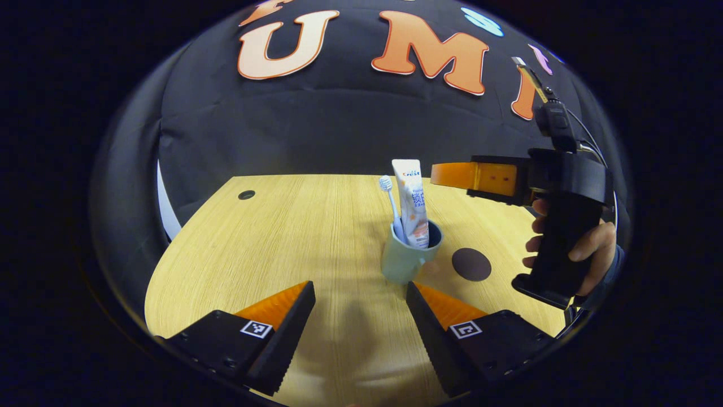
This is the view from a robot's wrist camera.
desk position in the image:
(271, 237)
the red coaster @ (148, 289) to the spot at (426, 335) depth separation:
Not found
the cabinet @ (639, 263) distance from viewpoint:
Not visible
